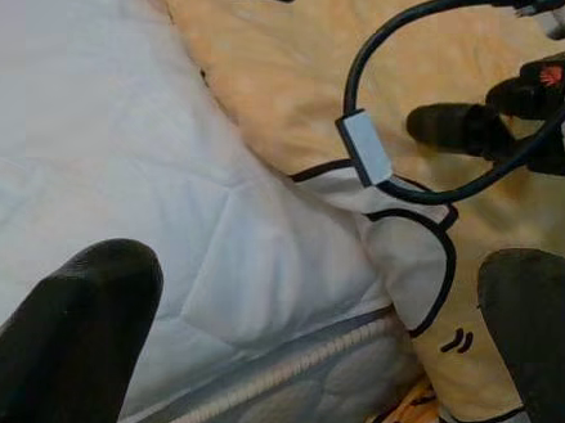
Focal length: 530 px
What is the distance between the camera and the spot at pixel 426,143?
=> 315 mm
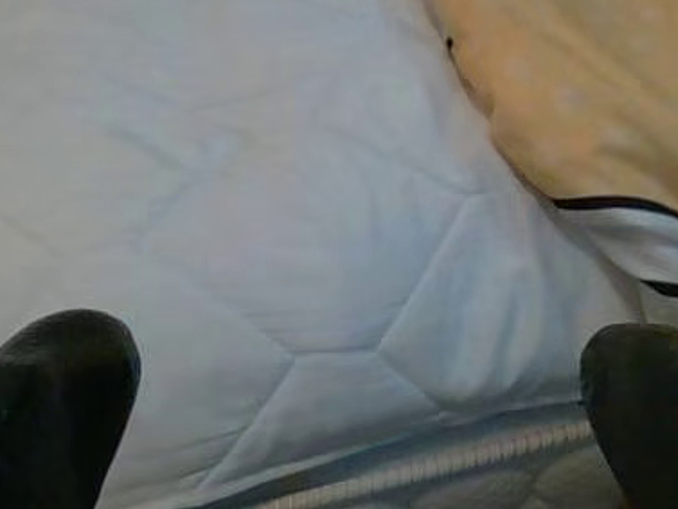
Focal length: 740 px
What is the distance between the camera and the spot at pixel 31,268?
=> 323 mm
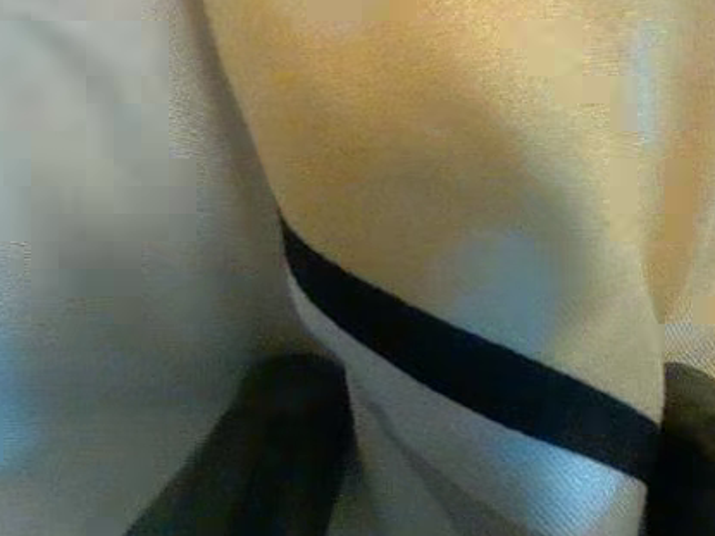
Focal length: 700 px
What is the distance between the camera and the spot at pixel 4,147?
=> 82 mm
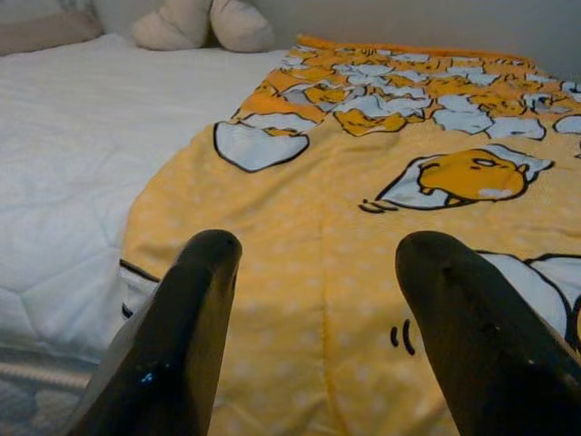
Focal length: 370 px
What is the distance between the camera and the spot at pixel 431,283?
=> 85 mm
